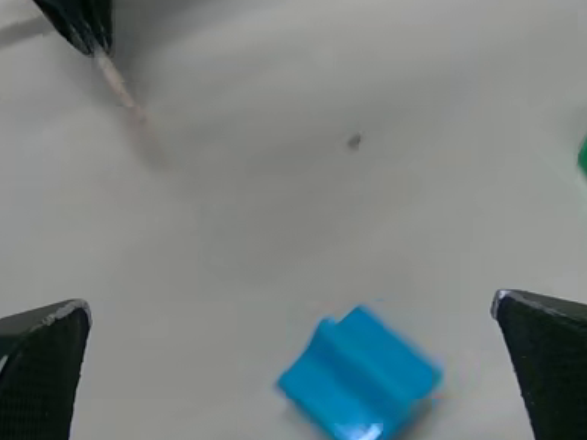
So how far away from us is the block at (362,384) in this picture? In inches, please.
5.8 inches
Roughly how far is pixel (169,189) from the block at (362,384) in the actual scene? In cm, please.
10.5 centimeters
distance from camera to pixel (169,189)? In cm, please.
21.5 centimeters
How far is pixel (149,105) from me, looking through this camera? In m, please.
0.241 meters
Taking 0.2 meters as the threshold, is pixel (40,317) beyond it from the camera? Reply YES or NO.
NO
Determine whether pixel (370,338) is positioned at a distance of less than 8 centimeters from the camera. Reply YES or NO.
NO
